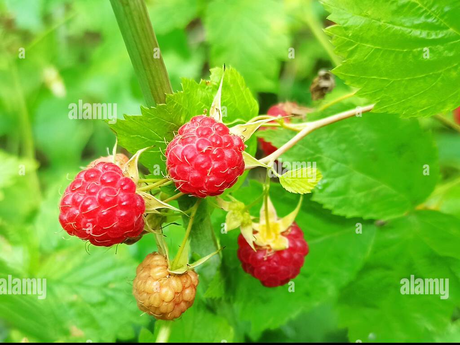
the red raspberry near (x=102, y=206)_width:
1.8 centimetres.
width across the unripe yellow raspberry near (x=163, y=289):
1.4 centimetres.
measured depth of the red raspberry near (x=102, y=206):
14.4 centimetres.
